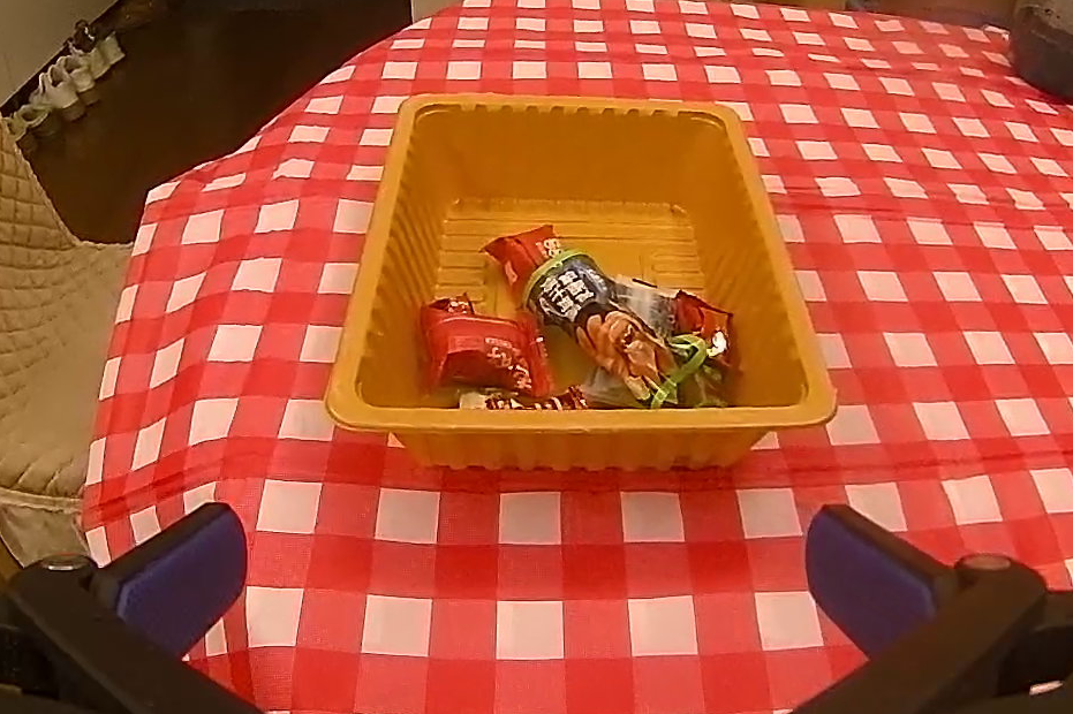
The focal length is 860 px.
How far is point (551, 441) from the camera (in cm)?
36.3
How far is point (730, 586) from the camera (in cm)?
34.7
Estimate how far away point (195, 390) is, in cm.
43.7
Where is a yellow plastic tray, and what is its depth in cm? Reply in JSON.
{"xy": [655, 189], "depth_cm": 55.3}
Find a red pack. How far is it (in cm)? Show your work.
Pixel: (469, 350)
Opposite edges: (423, 340), (545, 349)
Apparent span = sqrt((545 - 423)^2 + (349 - 340)^2) = 122 px
Physical span: about 6.3 cm
Depth = focal length * physical span / apparent span = 860 * 6.3 / 122 = 44.4 cm
